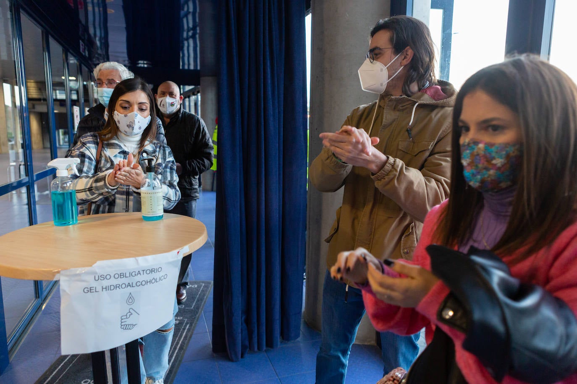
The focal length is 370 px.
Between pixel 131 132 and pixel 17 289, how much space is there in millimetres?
2051

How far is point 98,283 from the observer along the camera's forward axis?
988mm

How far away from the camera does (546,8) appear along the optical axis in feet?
4.15

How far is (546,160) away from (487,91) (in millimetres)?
159

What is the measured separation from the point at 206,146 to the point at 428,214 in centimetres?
218

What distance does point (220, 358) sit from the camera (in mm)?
2186

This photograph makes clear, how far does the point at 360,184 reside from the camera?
1395mm

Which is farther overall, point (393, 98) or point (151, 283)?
point (393, 98)

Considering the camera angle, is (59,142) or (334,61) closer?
(334,61)

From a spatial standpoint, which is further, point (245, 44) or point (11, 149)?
point (11, 149)

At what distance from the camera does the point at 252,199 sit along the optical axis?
211 centimetres

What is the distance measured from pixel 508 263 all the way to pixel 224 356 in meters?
1.94

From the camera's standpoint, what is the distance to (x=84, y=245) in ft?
3.91

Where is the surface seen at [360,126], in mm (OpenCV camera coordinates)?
(283, -258, 1456)

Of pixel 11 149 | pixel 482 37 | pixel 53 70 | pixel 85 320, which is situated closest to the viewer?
pixel 85 320

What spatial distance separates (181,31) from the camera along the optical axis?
4793mm

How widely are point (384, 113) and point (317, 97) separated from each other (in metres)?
0.98

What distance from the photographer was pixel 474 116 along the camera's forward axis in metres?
0.69

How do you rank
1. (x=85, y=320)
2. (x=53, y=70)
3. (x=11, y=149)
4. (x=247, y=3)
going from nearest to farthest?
1. (x=85, y=320)
2. (x=247, y=3)
3. (x=11, y=149)
4. (x=53, y=70)

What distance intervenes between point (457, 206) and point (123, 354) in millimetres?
1864

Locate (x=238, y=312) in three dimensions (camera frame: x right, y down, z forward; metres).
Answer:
(-0.29, 0.70, 2.13)

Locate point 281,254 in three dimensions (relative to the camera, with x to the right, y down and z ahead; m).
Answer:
(-0.04, 0.38, 2.26)

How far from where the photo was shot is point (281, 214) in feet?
7.23
